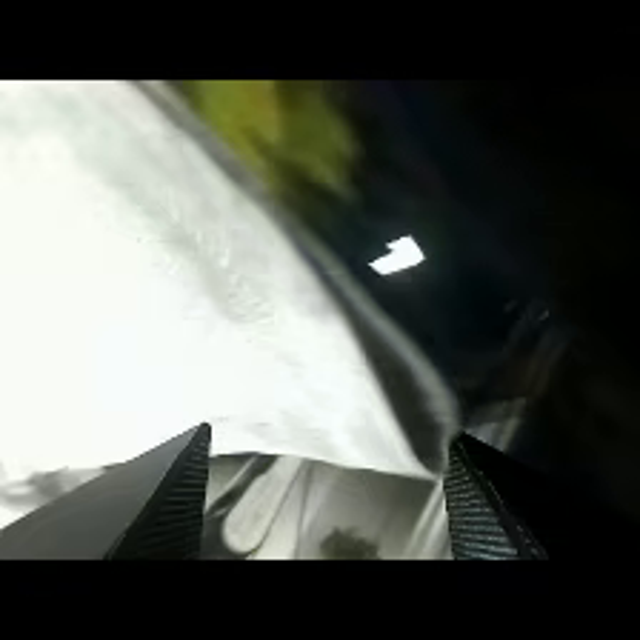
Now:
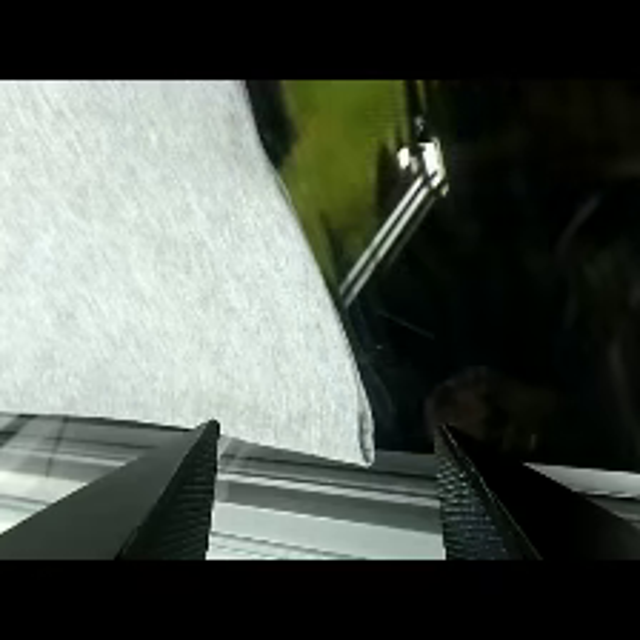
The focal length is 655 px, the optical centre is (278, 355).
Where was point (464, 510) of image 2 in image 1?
on the gripper
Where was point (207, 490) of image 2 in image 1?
on the gripper
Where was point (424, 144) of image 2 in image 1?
moved
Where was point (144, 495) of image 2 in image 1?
on the gripper
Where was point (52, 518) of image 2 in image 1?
on the gripper
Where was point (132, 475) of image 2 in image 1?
on the gripper
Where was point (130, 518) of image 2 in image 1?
on the gripper
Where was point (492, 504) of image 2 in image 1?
on the gripper
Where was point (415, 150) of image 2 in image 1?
moved
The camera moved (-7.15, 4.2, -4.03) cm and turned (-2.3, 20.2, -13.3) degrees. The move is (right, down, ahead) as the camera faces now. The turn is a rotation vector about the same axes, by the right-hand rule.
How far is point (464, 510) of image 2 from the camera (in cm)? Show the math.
Match in image 1: it moves with the camera, so can't triangulate
Depth ≈ 14.4 cm
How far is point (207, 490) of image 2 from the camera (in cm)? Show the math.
Match in image 1: it moves with the camera, so can't triangulate
Depth ≈ 15.8 cm
